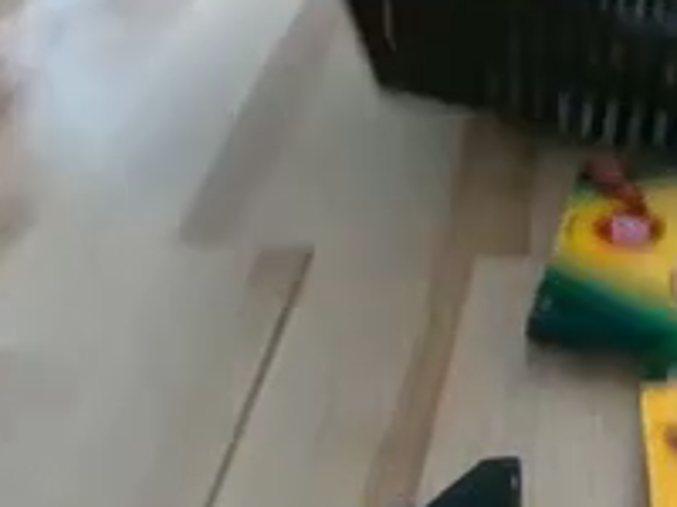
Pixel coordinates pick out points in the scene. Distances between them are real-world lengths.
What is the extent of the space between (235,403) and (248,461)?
0.019 m

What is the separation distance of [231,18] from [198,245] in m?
0.134

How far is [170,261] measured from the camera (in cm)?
30.9

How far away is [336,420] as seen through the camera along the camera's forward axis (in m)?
0.253

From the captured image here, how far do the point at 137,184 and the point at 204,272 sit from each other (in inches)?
2.05

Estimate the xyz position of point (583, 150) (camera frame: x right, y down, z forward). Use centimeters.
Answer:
(7.3, -3.1, 32.0)

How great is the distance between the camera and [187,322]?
0.944 feet

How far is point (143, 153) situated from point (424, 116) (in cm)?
8.7

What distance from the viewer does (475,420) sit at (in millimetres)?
246

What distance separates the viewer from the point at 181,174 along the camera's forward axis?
342 mm

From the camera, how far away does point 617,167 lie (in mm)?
295

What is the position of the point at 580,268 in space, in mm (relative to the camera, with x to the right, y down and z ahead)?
(58, 4, 256)

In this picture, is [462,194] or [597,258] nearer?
[597,258]

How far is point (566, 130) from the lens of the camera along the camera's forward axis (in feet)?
1.053

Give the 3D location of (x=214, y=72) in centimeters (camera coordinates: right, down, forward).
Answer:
(-4.0, -6.1, 38.7)

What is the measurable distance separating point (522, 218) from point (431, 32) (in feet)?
0.198

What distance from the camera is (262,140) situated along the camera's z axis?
0.350 metres

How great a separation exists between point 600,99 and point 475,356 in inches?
3.53

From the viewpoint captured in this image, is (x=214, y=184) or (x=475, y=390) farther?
(x=214, y=184)

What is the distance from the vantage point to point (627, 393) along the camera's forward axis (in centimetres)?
24.4

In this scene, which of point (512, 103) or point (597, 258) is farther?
point (512, 103)
